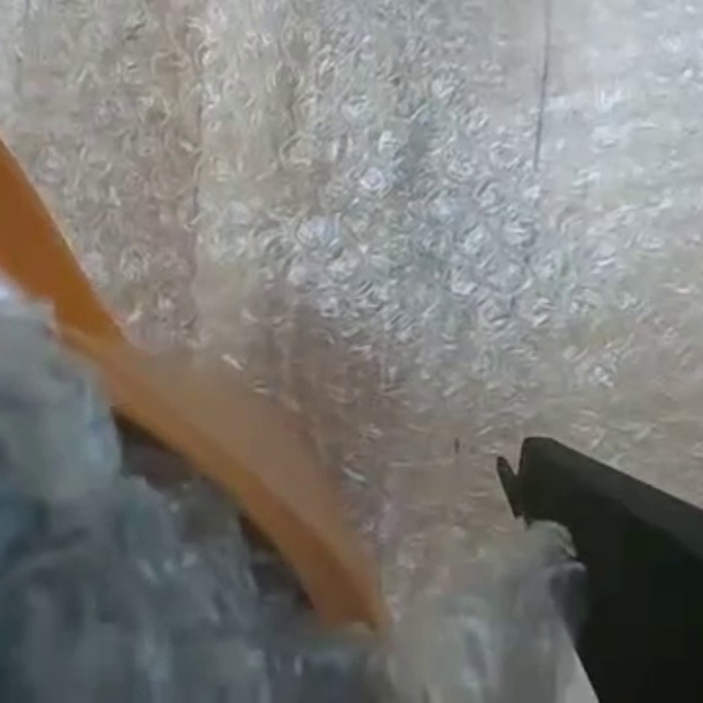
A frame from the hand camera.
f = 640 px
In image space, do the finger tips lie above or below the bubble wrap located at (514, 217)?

Below

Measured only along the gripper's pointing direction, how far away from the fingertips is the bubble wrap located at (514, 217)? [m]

0.053 m

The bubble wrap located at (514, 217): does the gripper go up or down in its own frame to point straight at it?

Up

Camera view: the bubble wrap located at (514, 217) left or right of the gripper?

Right

